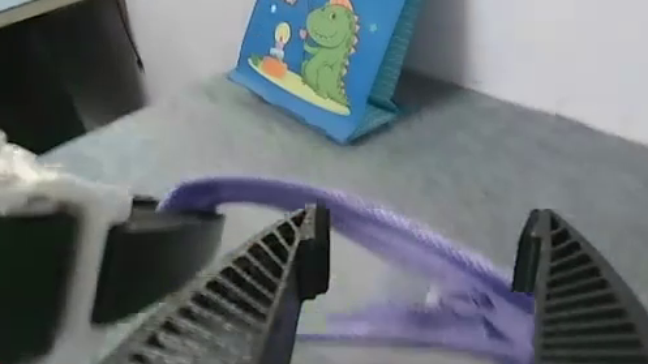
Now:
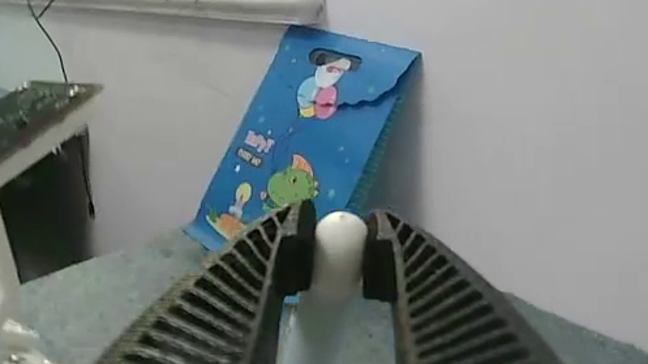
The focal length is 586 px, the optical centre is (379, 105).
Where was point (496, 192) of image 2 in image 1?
[551, 12]
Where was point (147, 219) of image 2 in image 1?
[193, 67]
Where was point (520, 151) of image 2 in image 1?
out of view
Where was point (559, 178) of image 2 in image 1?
out of view
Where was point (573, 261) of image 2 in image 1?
[635, 79]
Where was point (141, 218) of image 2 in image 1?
[187, 66]
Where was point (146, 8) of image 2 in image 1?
out of view
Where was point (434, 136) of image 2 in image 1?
out of view
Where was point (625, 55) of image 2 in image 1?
out of view
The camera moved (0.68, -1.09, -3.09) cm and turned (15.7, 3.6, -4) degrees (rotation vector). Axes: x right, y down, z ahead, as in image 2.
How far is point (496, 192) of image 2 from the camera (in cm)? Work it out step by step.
Match in image 1: (551, 12)
Lens distortion: small
Without the rotation = (551, 12) rotated by (-15.7, -3.6, 4) degrees = (511, 185)
Shift in x = 511 - 496 = 15 px
Pixels from centre = 511 - 379 = 132 px
Depth = (focal length * move right - pixels from centre * move ahead) / shift = (586 * 0.68 - 132 * (-3.09)) / 15 = (398.48 - (-407.88)) / 15 = 806.36 / 15 = 53.8 cm
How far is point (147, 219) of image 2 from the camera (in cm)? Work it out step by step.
Match in image 1: (193, 67)
Lens distortion: small
Without the rotation = (193, 67) rotated by (-15.7, -3.6, 4) degrees = (145, 215)
Shift in y = 215 - 219 = -4 px, too small to triangulate
Depth by eye ~ 109.1 cm
